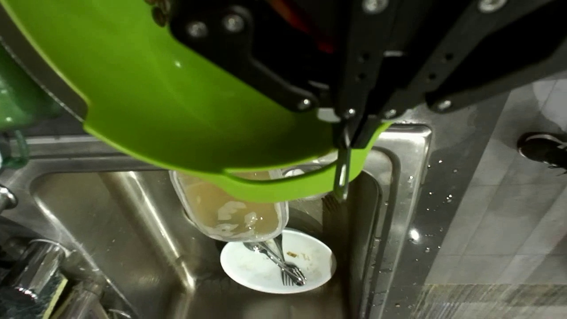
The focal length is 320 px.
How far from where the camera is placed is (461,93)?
10.5 centimetres

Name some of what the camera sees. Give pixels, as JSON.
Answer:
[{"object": "narrow shiny strip", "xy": [343, 170]}]
